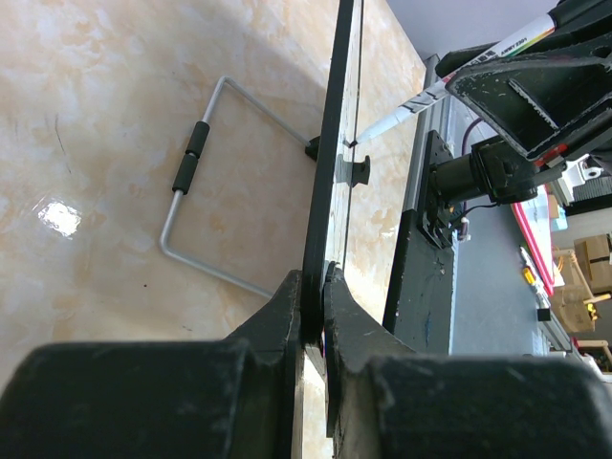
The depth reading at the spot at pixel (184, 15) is 28 cm.
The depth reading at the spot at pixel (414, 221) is 47 cm.
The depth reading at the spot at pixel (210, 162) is 27 cm.
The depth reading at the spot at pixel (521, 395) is 3 cm.
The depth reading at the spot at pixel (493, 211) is 73 cm.
